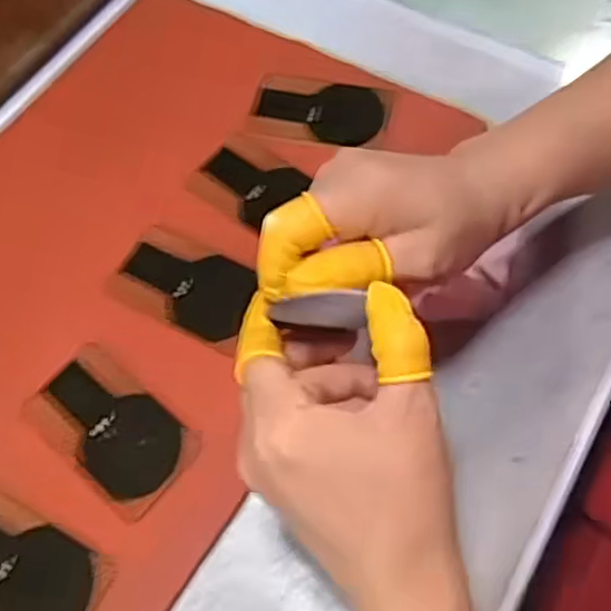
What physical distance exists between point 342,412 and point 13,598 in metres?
0.190

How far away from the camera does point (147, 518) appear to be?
0.360 m

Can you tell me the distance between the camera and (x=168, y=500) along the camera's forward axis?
363 millimetres

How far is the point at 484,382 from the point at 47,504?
21.7cm

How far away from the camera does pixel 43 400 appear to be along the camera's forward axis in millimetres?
385

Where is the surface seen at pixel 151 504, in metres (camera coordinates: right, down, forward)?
(-0.071, 0.091, 0.362)

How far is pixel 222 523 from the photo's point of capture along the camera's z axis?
0.361 meters

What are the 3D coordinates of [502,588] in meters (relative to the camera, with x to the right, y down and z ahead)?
(0.089, 0.125, 0.350)

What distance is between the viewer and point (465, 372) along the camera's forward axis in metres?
0.383

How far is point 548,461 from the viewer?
36.3 centimetres

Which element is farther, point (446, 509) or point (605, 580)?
point (605, 580)

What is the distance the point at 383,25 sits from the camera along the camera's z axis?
19.44 inches

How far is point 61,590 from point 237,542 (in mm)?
80

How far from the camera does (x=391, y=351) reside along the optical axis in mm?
261

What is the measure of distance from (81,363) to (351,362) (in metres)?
0.154

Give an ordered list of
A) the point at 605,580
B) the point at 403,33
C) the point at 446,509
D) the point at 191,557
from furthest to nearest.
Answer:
1. the point at 403,33
2. the point at 605,580
3. the point at 191,557
4. the point at 446,509

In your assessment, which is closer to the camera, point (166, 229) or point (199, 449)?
point (199, 449)

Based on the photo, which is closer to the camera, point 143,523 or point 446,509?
point 446,509

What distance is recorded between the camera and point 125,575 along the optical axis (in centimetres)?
35.3

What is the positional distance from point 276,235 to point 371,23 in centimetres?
28.1

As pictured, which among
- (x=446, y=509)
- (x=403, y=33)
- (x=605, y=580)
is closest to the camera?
(x=446, y=509)

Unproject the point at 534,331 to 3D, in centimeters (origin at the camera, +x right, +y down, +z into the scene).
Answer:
(11.8, 1.2, 38.6)

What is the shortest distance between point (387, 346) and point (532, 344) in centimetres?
15.0
